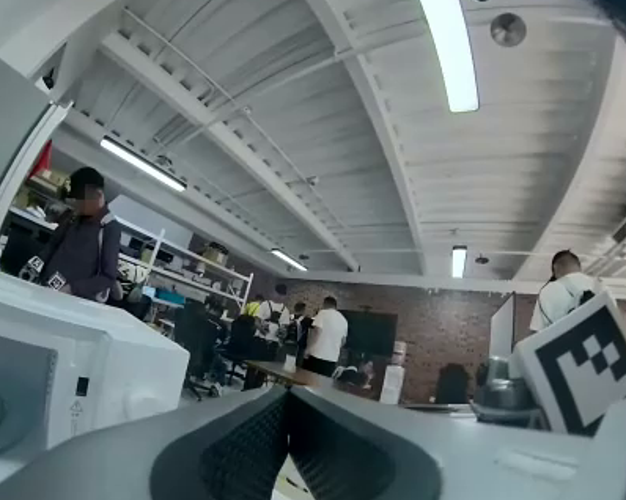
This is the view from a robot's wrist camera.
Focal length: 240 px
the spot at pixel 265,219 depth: 161 in.
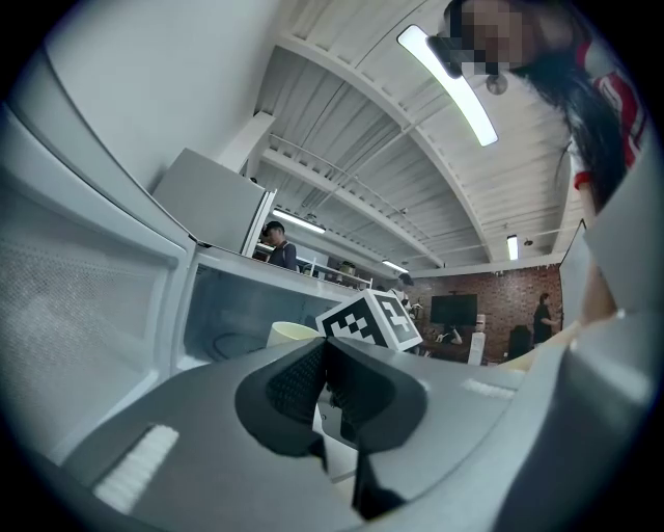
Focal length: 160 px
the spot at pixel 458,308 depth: 114 in.
